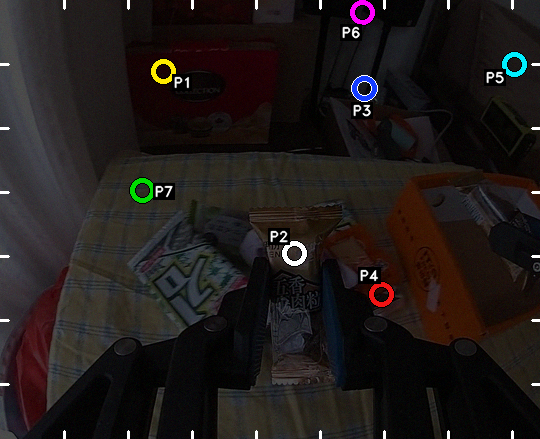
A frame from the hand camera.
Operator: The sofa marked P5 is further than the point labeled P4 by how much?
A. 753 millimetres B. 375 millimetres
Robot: B. 375 millimetres
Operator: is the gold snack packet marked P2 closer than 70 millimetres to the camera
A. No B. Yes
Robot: A. No
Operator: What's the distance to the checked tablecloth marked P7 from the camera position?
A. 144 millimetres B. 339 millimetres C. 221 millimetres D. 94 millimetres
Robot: B. 339 millimetres
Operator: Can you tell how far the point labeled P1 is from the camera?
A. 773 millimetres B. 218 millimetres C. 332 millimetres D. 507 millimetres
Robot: D. 507 millimetres
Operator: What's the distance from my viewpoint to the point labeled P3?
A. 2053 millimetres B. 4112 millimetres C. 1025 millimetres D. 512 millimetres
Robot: C. 1025 millimetres
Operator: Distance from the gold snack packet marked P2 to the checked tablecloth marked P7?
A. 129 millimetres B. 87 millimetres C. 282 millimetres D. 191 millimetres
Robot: C. 282 millimetres
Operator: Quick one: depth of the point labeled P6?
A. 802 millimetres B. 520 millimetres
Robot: A. 802 millimetres
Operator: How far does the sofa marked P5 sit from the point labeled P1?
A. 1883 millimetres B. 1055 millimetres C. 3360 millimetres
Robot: B. 1055 millimetres
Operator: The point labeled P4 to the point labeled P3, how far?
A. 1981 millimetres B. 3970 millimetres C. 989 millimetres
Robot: C. 989 millimetres
